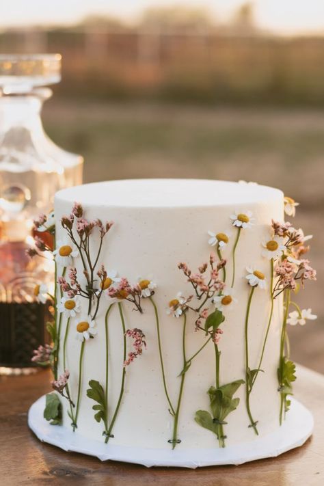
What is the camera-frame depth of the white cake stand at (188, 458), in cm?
90.5
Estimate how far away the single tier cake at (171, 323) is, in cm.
89.5
